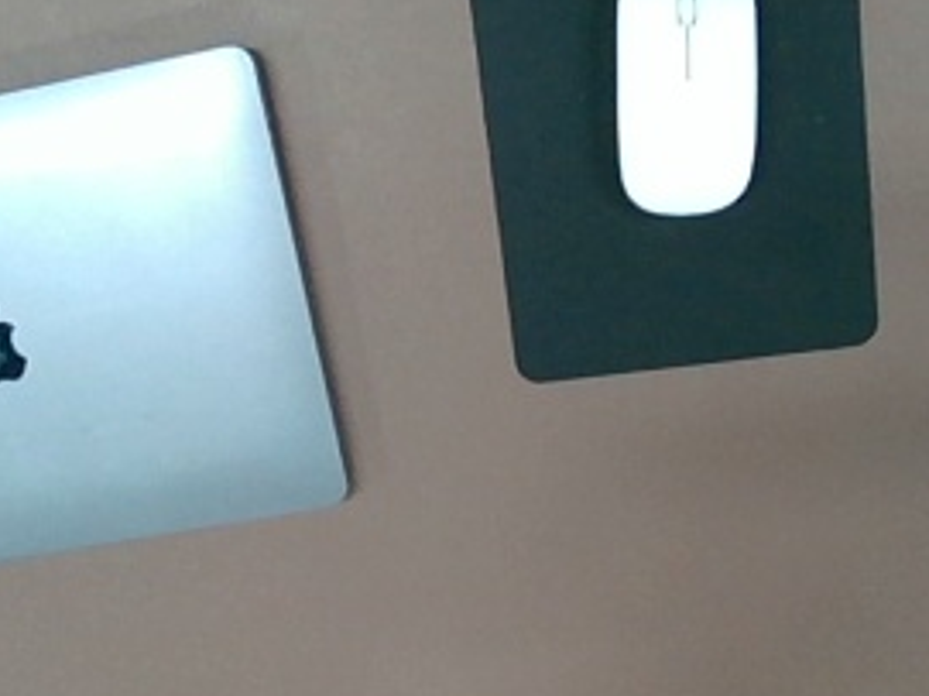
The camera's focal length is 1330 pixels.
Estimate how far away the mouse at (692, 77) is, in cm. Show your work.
Actual size ≈ 5.7 cm
Edge pixels: (618, 77), (755, 77)
Size in pixels = 755 − 618 = 137 px
Distance from the camera = focal length × actual size / size in pixels = 1330 × 5.7 / 137 = 55.3 cm
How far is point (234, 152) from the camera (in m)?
0.588
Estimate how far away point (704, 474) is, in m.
0.625
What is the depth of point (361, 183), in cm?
59.9
